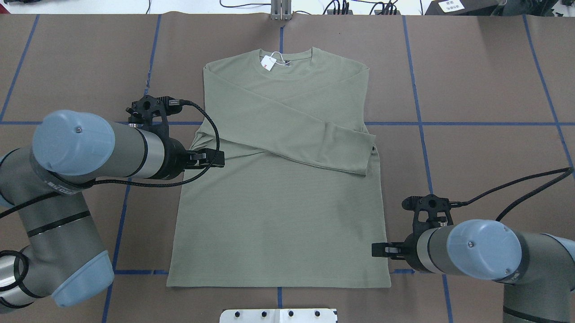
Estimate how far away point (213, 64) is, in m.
0.960
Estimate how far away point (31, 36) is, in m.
0.995
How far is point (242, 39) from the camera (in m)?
1.007
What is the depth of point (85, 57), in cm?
97.4
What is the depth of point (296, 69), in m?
0.960
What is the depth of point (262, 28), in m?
1.021
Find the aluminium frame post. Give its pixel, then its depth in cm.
(280, 10), 99.1 cm
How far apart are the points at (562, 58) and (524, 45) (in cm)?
11.9
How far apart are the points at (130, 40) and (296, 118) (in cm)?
59.4
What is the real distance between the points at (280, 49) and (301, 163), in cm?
38.8
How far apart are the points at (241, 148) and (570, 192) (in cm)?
88.3
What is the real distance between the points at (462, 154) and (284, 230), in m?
0.533
